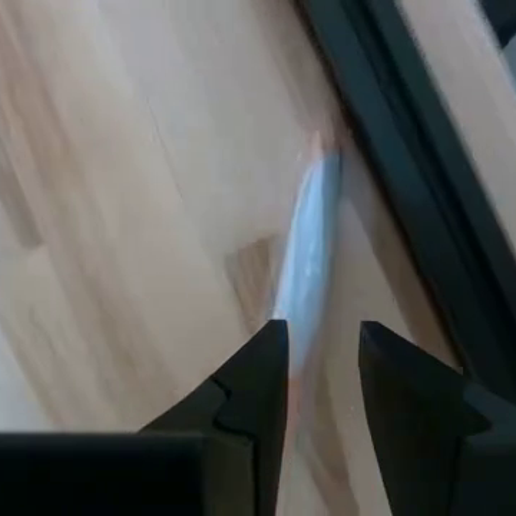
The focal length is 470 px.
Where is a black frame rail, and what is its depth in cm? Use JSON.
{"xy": [423, 187], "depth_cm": 11.5}
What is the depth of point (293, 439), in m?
0.129
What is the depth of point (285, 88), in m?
0.133
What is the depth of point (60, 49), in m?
0.140
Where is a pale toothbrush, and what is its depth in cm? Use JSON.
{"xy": [308, 251], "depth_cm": 12.6}
